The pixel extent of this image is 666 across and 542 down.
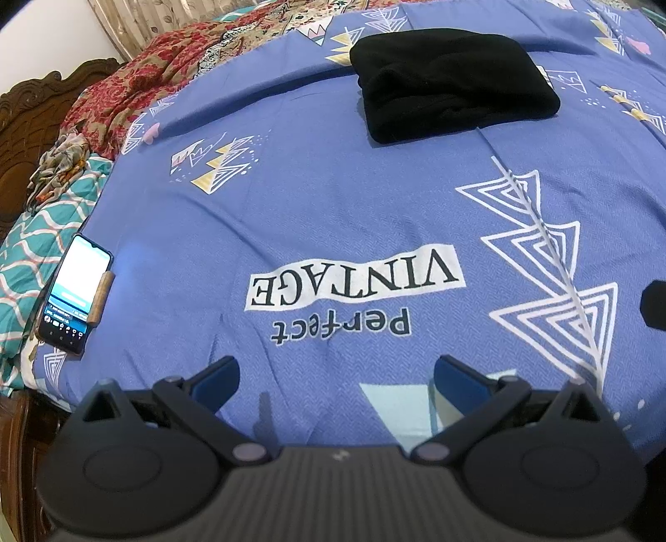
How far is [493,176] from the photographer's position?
0.736 ft

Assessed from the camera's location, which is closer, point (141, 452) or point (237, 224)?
point (141, 452)

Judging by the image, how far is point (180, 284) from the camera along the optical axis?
261mm

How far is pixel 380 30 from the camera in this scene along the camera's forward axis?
419 mm

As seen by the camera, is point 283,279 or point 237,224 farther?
point 237,224

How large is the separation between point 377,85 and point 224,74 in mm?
479

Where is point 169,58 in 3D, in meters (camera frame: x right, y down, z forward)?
(-0.510, -0.674, 0.628)

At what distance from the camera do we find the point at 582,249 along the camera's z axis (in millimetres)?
162

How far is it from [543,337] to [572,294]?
37 millimetres

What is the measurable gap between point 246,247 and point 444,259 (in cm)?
16.4

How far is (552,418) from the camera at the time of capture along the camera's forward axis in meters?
0.06

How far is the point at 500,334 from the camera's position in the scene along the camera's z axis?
156 mm

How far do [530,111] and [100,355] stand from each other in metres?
0.53

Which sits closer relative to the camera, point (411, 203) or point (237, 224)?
point (411, 203)

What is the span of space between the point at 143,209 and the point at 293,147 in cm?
24.9

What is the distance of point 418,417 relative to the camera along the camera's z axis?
0.480 ft

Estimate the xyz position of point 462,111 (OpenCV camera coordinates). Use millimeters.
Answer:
(123, -175, 260)

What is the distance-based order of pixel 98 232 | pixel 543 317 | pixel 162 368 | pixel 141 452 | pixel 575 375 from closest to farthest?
1. pixel 141 452
2. pixel 575 375
3. pixel 543 317
4. pixel 162 368
5. pixel 98 232

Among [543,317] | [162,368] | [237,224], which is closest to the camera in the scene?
[543,317]

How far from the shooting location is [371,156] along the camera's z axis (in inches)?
11.28

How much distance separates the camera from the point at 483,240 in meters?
0.19

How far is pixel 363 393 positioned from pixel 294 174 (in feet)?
0.76

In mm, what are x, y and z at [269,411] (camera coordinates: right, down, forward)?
(-43, 75, 171)
